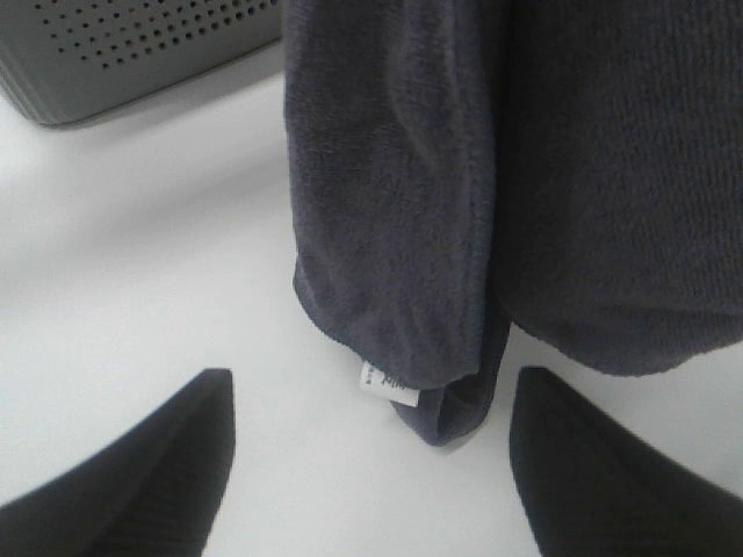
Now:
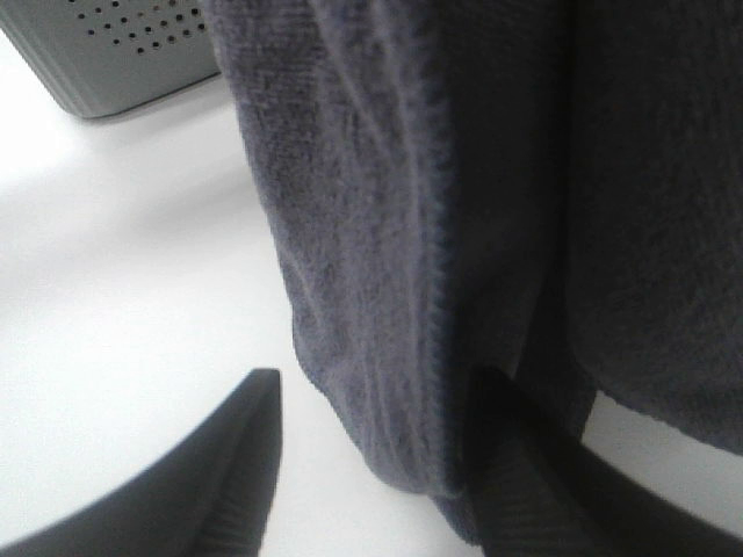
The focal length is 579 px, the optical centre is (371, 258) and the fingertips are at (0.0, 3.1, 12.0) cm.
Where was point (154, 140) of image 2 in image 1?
[118, 146]
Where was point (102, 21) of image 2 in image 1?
[73, 40]
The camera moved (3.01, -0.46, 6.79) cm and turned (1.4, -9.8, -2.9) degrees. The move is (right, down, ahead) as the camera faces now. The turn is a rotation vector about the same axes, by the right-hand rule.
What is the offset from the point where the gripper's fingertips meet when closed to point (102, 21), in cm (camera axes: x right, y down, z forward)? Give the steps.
Same point in image 1: (73, 40)
Lens distortion: small
Without the rotation = (73, 40) rotated by (-1.4, 9.8, 2.9) degrees = (201, 59)
Shift in x = 201 - 102 = 99 px
Pixels from centre = 201 - 371 = -170 px
Depth = (focal length * move right - pixels from centre * move ahead) / shift = (579 * 3.01 - (-170) * 6.79) / 99 = (1742.79 - (-1154.3)) / 99 = 2897.09 / 99 = 29.3 cm
Right of the camera ≈ -13.4 cm
Down from the camera ≈ -11.8 cm
Offset = (right, down, depth) - fingertips = (-13.4, -11.8, 29.3) - (0.0, 3.1, 12.0) = (-13.4, -14.9, 17.3) cm
Between the fingers? no
